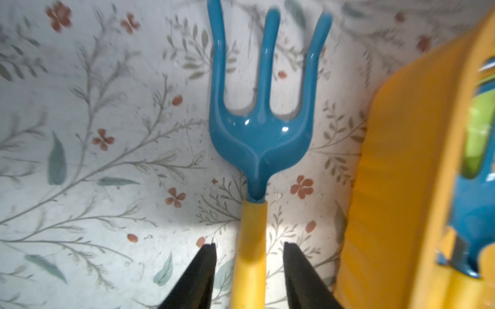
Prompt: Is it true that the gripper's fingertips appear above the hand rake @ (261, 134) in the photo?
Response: No.

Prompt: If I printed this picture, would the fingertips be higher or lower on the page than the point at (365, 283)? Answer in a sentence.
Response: In the picture, the fingertips appear higher than the point at (365, 283).

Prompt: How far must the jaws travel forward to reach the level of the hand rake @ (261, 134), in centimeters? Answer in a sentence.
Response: The remaining forward travel before the fingers are even with the hand rake @ (261, 134) is 4.9 cm.

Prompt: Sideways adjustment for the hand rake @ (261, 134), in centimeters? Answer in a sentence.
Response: For the fingers to line up with the hand rake @ (261, 134), the hand should shift 0.9 cm right.

